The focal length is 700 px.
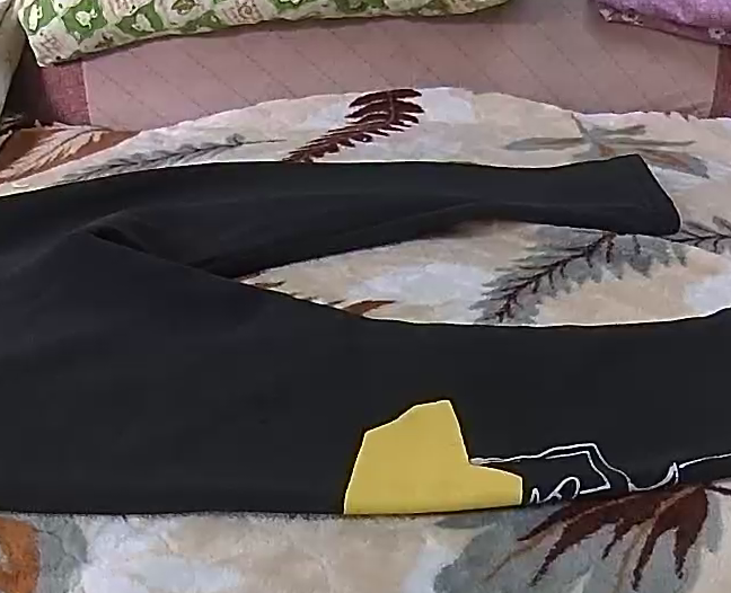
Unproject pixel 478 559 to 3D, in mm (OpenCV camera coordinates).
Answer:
(36, 84, 210)

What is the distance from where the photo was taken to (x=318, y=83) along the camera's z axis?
647mm

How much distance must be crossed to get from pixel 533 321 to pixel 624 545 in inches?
5.70

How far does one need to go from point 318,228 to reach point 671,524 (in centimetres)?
25.6

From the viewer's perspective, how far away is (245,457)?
25.3 centimetres

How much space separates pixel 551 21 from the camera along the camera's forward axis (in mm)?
611

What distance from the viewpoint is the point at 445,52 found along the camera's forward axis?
0.630 m

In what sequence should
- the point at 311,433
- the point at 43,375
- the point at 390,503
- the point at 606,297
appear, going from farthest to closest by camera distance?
the point at 606,297
the point at 43,375
the point at 311,433
the point at 390,503

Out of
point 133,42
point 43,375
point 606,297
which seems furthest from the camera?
point 133,42

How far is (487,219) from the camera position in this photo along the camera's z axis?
16.54 inches

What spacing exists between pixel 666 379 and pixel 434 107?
408mm

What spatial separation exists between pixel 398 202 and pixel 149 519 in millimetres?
245

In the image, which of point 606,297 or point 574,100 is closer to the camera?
point 606,297

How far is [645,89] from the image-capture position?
0.632 metres

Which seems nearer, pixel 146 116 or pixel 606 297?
pixel 606 297

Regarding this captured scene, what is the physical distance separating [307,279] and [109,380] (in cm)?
12.5

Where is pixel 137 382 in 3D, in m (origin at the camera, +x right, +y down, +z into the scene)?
(-0.100, 0.033, 0.291)

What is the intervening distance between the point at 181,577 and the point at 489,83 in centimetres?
55.1

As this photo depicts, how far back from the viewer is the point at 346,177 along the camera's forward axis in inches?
17.85

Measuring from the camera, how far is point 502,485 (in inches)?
9.00

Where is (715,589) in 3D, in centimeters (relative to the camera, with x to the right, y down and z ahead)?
(11.2, 9.0, 18.7)

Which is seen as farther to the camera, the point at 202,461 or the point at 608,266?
the point at 608,266

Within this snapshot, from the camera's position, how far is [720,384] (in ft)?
0.878
